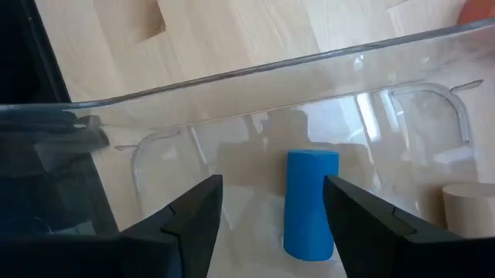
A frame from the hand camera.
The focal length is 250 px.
- Turn this picture upside down. Is the plain wood block seen at 468,208 then on the right or left of the blue cylinder block seen at 311,202?
- Left
- In the picture, if the blue cylinder block seen at 311,202 slid a little to the right, would the sideways gap between the blue cylinder block seen at 311,202 and the plain wood block seen at 468,208 widen?
- No
